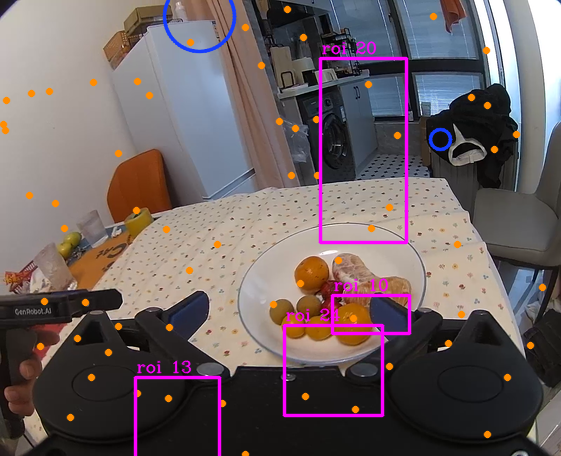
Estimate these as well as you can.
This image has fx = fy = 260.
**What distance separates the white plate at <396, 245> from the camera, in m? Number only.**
0.293

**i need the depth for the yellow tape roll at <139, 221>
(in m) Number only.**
0.605

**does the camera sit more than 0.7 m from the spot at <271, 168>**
yes

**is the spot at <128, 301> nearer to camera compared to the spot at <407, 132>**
yes

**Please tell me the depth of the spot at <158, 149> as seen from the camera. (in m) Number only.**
1.133

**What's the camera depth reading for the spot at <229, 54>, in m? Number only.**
1.045

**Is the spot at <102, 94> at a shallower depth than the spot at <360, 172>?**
yes

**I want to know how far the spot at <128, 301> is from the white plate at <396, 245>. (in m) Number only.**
0.434

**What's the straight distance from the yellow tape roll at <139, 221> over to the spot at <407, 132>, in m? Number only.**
2.548

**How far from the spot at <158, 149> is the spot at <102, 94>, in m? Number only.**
0.550

